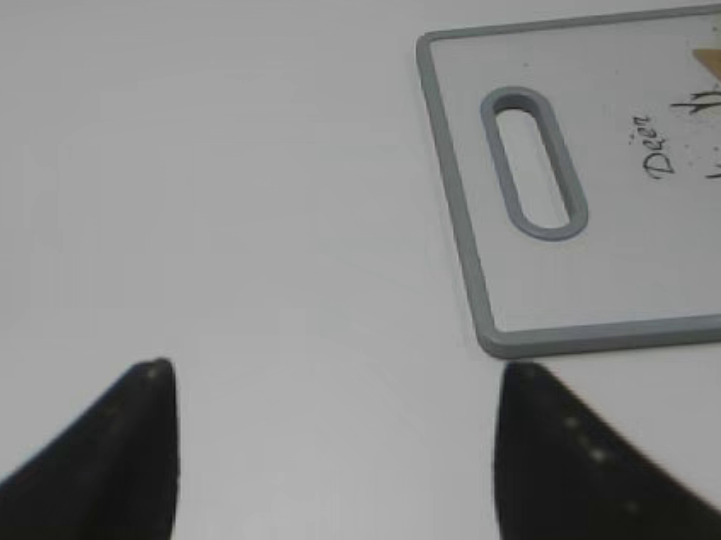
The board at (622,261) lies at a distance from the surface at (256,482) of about 19.6 cm.
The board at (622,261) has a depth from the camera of 40.2 cm.
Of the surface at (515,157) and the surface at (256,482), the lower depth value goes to the surface at (256,482).
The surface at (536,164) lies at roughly 44.5 cm from the camera.
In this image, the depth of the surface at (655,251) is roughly 40.5 cm.
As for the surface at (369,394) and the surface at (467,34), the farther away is the surface at (467,34).
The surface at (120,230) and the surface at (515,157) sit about 21.2 cm from each other.
